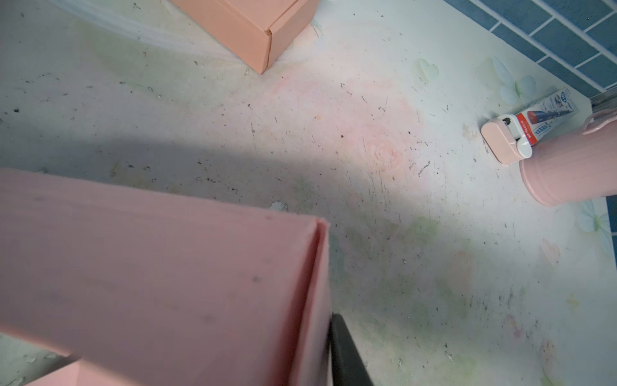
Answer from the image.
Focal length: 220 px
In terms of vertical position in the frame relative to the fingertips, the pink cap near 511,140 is further up.
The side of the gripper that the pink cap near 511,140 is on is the right.
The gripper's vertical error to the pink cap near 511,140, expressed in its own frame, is 24 millimeters up.
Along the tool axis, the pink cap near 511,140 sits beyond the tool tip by 238 millimeters.
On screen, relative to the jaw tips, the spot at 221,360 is lower.
